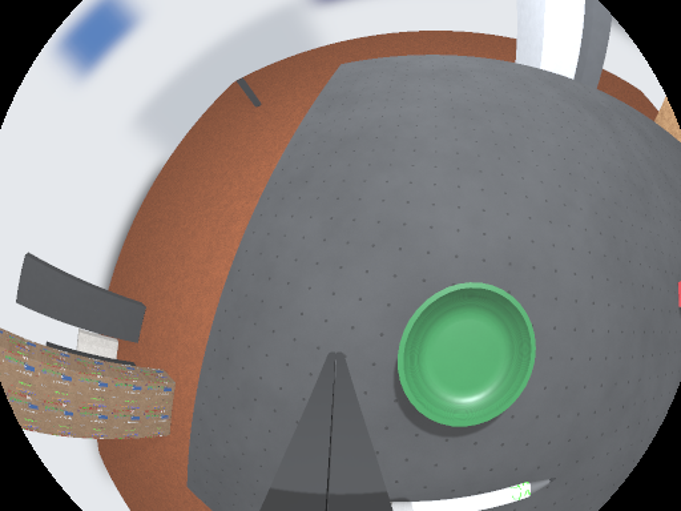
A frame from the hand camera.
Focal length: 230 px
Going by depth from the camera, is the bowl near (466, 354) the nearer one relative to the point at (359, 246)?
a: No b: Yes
b
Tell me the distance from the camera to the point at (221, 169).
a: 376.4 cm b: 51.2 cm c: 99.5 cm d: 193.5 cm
d
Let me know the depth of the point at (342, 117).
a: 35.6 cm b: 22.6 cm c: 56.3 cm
b
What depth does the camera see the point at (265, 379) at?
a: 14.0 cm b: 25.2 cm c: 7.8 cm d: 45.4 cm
a
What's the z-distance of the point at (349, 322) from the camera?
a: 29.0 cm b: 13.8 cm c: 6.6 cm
b
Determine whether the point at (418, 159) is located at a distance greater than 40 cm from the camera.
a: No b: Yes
a
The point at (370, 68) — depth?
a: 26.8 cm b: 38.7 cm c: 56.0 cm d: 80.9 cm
a
